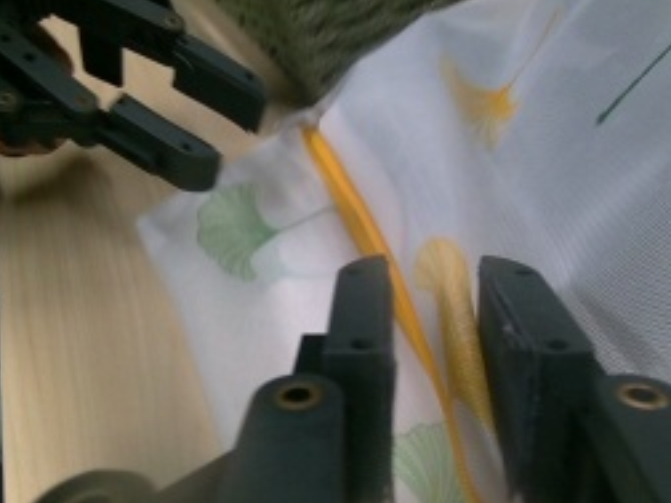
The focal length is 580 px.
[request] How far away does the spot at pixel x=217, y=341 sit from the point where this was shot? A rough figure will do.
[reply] I'd say 0.21 metres.
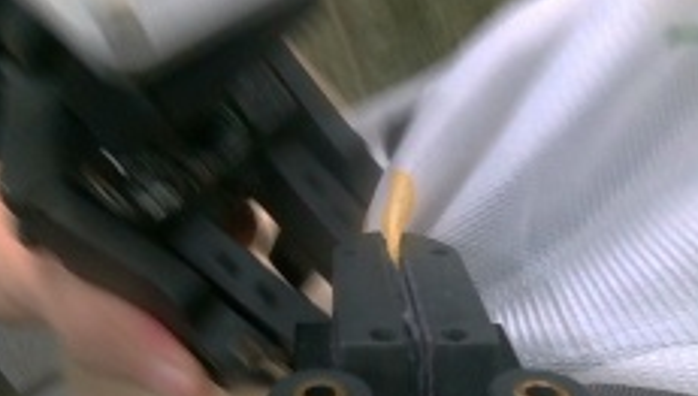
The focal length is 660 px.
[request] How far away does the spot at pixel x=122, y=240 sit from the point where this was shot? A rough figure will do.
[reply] I'd say 0.14 metres.
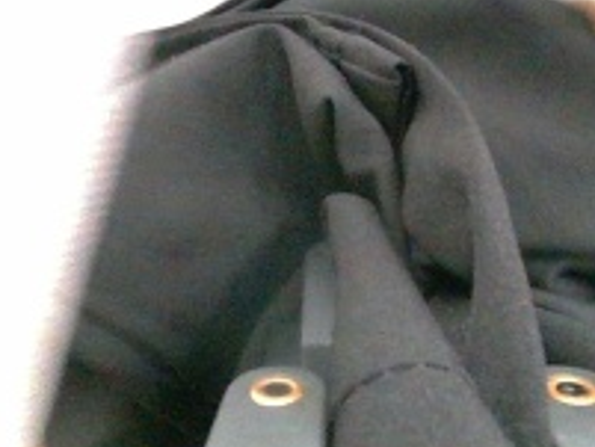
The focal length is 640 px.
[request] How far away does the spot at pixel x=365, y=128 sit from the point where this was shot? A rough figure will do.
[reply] I'd say 0.14 metres.
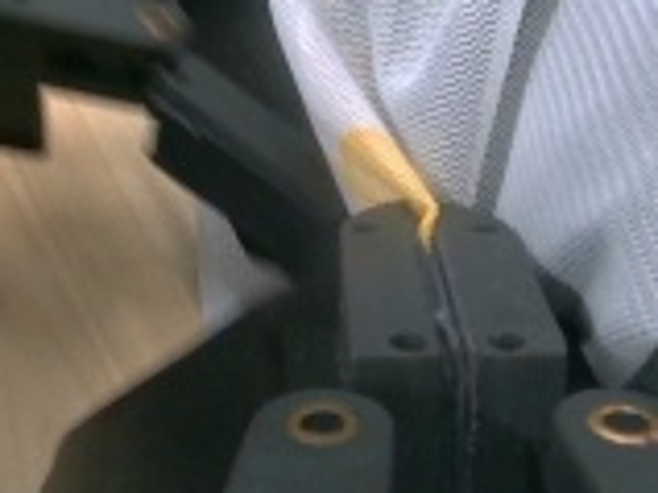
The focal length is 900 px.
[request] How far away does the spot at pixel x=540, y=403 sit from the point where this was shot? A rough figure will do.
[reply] I'd say 0.08 metres.
